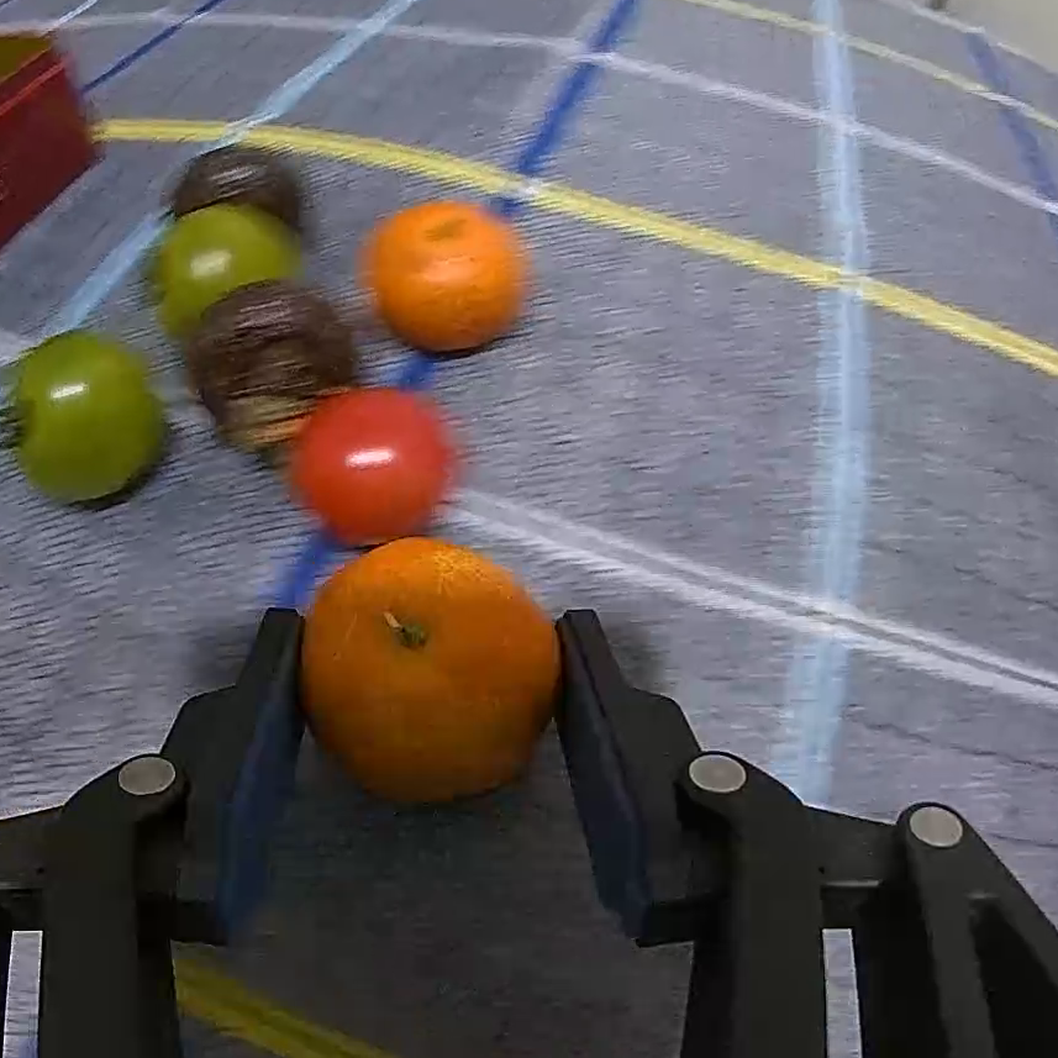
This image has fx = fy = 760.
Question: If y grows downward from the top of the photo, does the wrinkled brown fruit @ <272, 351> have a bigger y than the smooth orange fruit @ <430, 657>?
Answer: No

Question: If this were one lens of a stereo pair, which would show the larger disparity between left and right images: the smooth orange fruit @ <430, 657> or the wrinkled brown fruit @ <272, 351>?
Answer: The smooth orange fruit

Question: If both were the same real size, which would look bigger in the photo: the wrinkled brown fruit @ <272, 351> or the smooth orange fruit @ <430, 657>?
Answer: The smooth orange fruit

